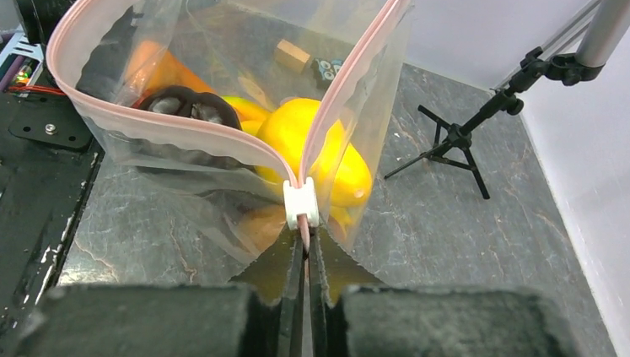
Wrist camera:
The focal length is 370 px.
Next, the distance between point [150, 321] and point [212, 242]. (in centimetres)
36.3 centimetres.
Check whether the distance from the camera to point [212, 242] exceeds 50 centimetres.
No.
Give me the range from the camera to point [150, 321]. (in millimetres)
32 millimetres.
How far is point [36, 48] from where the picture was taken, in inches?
16.2 inches.
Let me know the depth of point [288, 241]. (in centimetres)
10.8 centimetres.
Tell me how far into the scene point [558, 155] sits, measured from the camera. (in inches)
27.3 inches.
